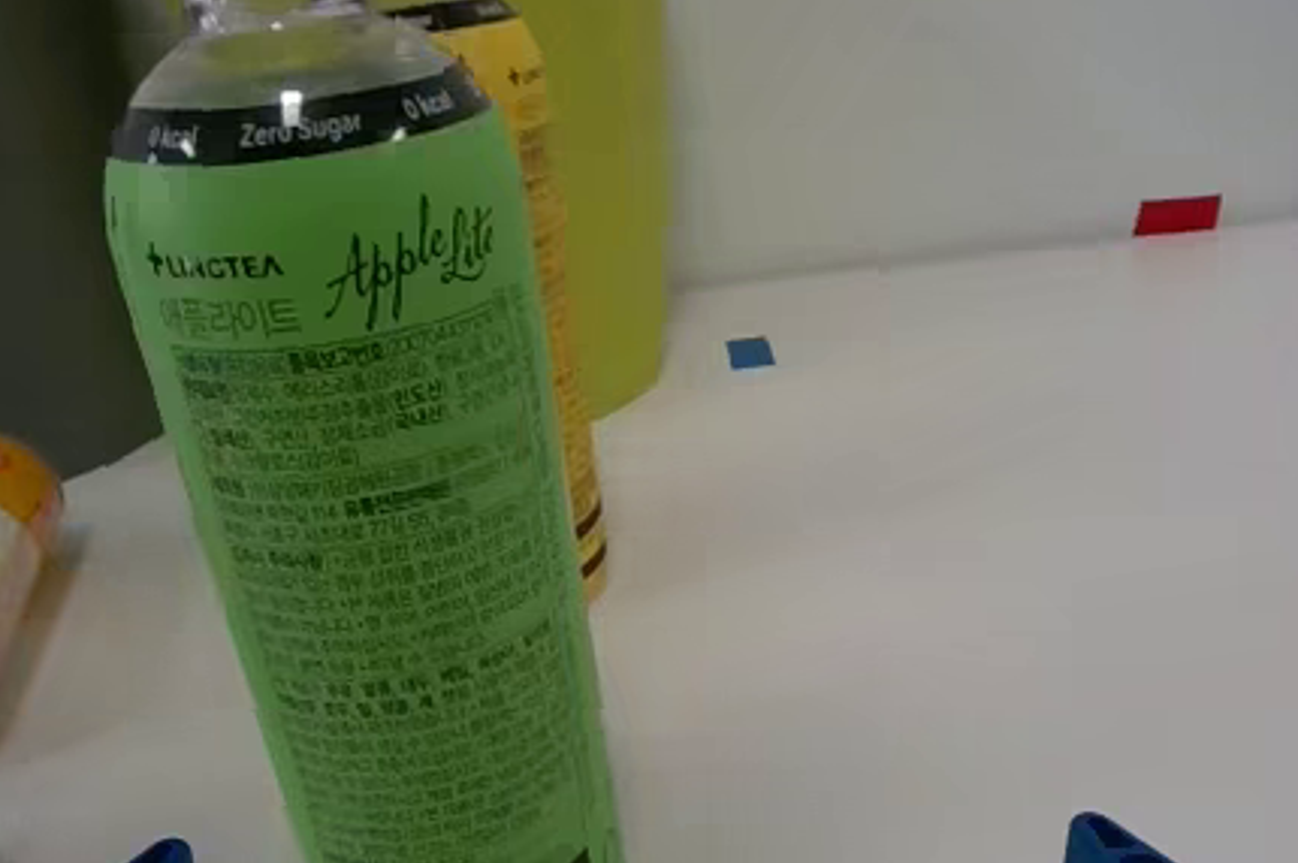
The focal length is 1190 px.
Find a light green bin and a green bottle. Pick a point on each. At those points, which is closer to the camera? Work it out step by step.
Light green bin: pixel (593, 4), depth: about 41.0 cm
Green bottle: pixel (366, 429), depth: about 16.8 cm
Comparison: 16.8 < 41.0
Closer: green bottle
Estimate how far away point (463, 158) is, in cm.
16.4
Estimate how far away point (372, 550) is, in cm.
17.7
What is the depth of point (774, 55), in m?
0.559
